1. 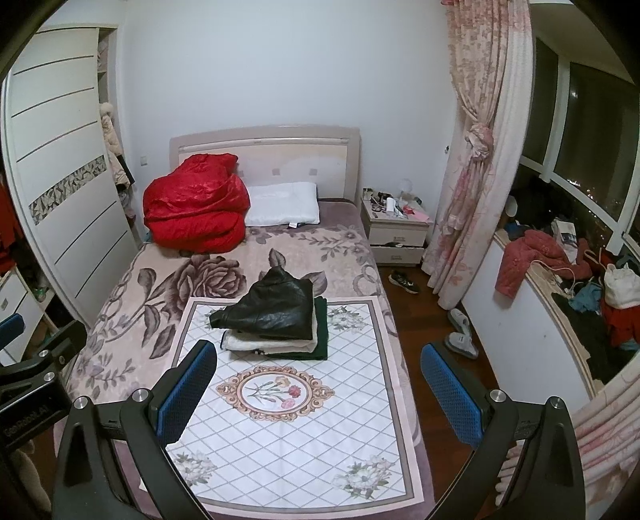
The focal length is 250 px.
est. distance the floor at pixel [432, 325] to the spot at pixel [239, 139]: 6 feet.
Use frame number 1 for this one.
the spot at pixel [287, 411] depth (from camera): 2 feet.
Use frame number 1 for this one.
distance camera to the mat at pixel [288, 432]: 2 feet.
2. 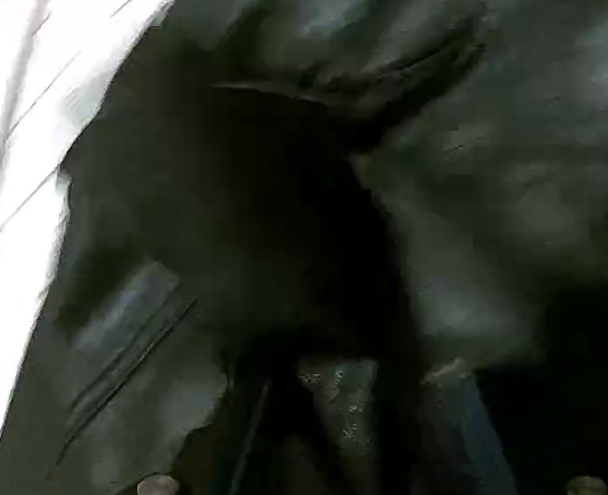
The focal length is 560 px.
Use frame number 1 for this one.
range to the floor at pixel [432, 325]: 5 feet.
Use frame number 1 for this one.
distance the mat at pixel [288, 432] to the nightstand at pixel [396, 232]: 5 feet.
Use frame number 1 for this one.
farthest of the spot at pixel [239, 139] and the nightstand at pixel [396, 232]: The nightstand at pixel [396, 232].
